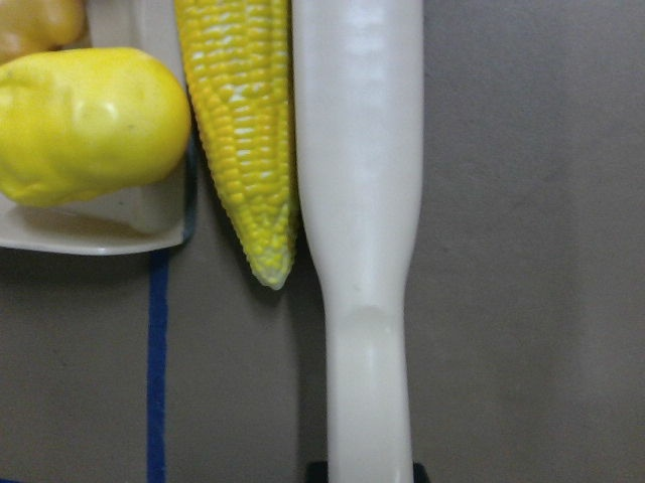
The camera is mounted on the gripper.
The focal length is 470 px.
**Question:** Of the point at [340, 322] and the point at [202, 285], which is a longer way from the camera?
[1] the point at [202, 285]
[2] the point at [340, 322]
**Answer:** 1

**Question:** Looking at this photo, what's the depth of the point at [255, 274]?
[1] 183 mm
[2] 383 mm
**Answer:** 1

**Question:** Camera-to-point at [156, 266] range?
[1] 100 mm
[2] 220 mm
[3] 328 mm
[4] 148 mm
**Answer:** 2

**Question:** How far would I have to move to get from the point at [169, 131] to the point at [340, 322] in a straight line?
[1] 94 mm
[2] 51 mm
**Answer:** 1

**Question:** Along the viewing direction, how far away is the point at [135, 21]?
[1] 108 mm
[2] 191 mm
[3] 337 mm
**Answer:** 2

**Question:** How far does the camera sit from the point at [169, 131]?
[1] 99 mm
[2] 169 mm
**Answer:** 2

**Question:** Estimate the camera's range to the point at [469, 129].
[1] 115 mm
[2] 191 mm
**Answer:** 2

